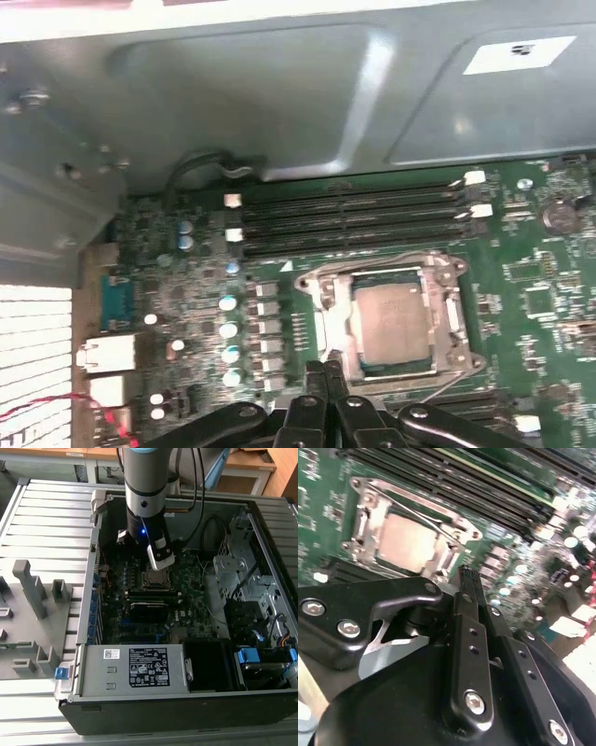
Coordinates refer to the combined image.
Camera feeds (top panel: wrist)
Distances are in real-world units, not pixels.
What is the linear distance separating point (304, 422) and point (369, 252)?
14.3cm

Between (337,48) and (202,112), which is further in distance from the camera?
(202,112)

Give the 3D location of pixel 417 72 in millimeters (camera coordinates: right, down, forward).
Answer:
(44, -57, 134)

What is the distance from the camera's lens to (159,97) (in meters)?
0.136

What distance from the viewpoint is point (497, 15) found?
109mm

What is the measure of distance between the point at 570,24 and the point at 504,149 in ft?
0.372

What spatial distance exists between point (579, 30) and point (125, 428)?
0.257 m

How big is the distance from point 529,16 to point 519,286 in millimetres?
161

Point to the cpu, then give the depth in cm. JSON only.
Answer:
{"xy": [391, 321], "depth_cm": 20.8}

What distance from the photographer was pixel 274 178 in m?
0.233

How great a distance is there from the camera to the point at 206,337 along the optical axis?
0.214m

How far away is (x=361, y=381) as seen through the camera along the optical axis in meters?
0.205

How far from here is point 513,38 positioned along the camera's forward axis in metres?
0.120

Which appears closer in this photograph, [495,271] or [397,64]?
[397,64]

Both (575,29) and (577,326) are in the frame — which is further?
(577,326)

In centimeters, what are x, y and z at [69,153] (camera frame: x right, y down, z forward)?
(-8.9, -3.0, 14.3)

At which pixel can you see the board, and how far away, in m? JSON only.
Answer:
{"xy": [541, 279], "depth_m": 0.221}

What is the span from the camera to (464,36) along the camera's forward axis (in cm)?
11.7

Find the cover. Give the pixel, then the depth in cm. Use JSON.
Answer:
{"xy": [446, 318], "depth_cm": 21.0}

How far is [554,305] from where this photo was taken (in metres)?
0.218
